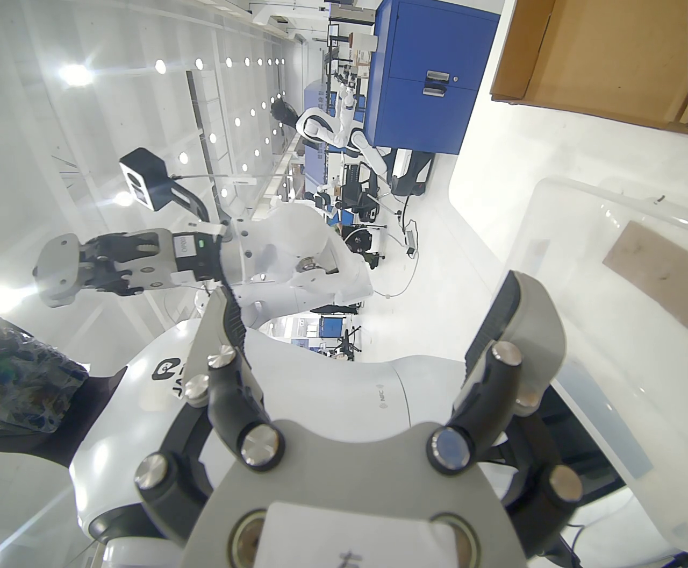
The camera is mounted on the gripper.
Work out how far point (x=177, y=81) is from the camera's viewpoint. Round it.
About 356 centimeters

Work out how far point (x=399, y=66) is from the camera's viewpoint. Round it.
About 108 centimeters

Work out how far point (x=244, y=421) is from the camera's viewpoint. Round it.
About 6 centimeters

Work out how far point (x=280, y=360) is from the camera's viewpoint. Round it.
About 40 centimeters

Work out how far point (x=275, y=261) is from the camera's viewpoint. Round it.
About 30 centimeters

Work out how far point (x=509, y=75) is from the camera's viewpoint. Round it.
About 41 centimeters

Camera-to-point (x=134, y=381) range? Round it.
About 34 centimeters

